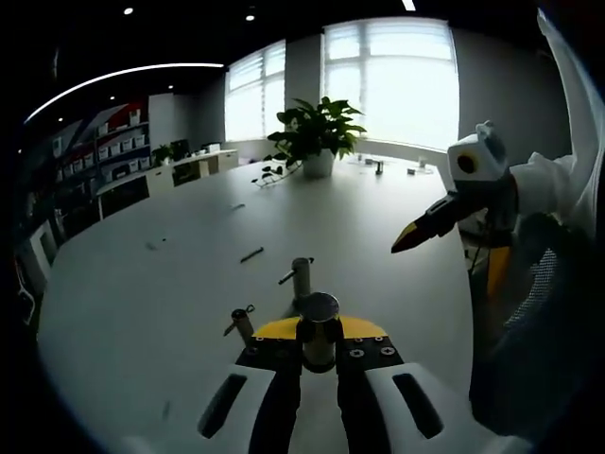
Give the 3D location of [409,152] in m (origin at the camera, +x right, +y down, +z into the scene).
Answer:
(1.112, -0.923, 2.034)

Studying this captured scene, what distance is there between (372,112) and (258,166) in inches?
70.37

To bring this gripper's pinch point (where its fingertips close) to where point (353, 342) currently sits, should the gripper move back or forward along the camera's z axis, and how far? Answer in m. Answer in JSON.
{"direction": "back", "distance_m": 0.037}

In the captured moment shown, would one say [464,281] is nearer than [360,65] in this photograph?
Yes

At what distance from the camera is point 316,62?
2050mm

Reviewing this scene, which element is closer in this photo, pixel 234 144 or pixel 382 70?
pixel 382 70

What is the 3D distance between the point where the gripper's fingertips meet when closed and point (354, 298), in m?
0.14

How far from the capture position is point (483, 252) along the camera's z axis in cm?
148.3

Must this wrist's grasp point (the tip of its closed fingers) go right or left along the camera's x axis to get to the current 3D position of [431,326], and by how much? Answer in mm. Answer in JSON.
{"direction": "right", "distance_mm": 137}

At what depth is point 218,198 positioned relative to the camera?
61.4 centimetres

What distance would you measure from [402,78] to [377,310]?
260.0cm

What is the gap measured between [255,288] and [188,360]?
13.7cm

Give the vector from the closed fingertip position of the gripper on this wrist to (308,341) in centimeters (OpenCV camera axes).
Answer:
(-0.7, 0.2, -1.7)

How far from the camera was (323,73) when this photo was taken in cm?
211.4

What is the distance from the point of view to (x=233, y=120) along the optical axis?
11.188 feet

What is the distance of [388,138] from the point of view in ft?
7.05

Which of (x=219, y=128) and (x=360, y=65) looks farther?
(x=219, y=128)

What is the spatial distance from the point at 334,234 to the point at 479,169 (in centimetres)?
28.8

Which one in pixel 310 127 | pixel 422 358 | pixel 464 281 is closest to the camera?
pixel 422 358

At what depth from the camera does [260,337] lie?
8.2 centimetres

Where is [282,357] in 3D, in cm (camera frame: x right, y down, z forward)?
(-1.3, 5.1, 6.8)

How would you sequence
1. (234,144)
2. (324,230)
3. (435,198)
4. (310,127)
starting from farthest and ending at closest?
(234,144)
(310,127)
(435,198)
(324,230)

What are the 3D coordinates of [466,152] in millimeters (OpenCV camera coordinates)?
(165, -86, 160)

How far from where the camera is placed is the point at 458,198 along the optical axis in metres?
0.20

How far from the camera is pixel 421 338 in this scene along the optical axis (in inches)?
7.09

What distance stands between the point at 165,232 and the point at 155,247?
0.07 m

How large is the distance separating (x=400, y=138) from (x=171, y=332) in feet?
8.41
